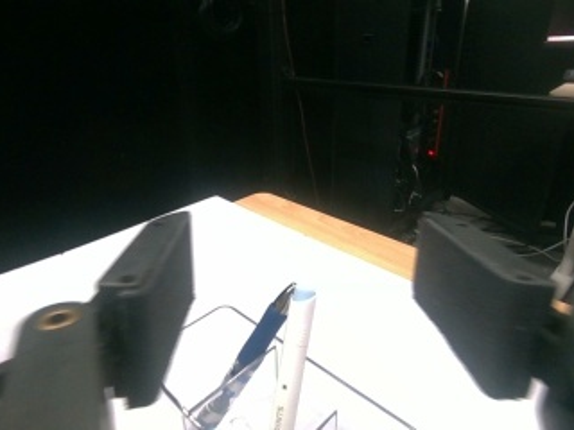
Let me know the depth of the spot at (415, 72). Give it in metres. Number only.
1.84

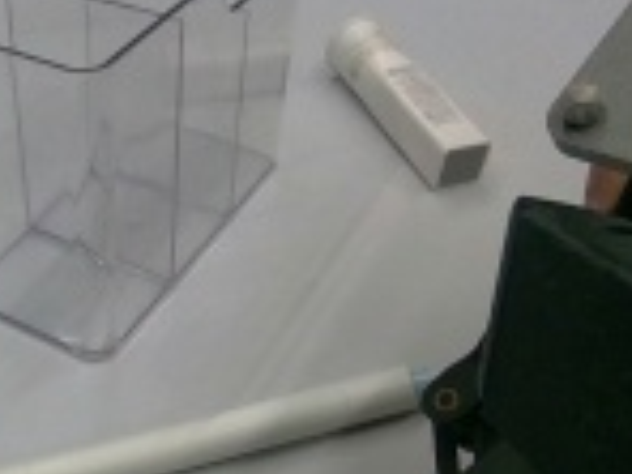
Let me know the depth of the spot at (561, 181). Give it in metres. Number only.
0.38

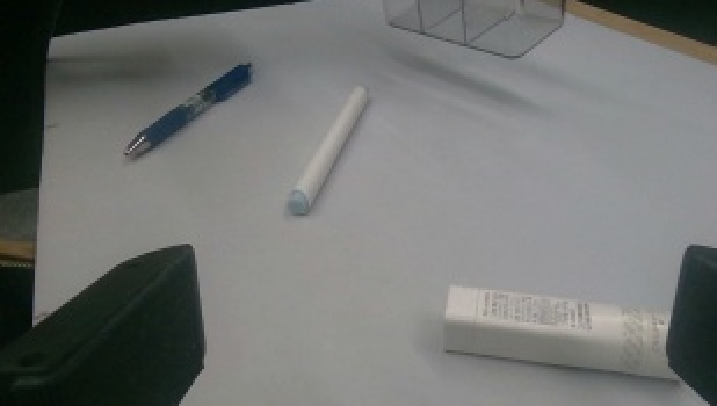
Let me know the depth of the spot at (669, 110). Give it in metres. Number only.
0.35

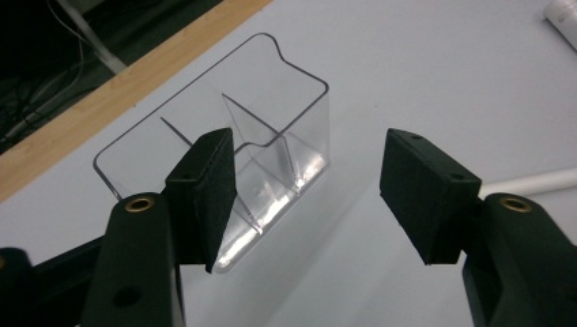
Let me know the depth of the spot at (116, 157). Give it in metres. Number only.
0.16

